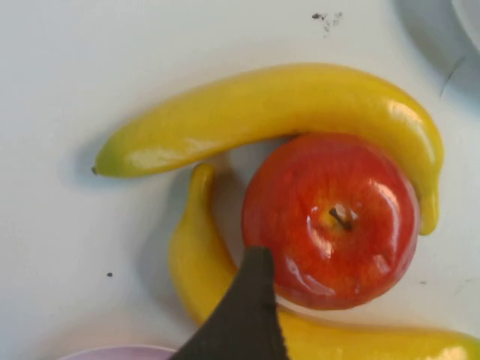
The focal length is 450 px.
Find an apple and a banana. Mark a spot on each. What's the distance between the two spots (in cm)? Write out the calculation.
Apple: at (332, 206), depth ≈ 18.6 cm
Banana: at (200, 264), depth ≈ 23.1 cm
Difference across the image ≈ 6.6 cm
Depth difference = 23.1 - 18.6 = 4.5 cm
Straight-line distance = √(difference across the image² + depth difference²) = √(6.6² + 4.5²) = 8.0 cm
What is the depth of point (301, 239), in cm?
18.5
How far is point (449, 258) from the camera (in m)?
0.249
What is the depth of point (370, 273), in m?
0.186
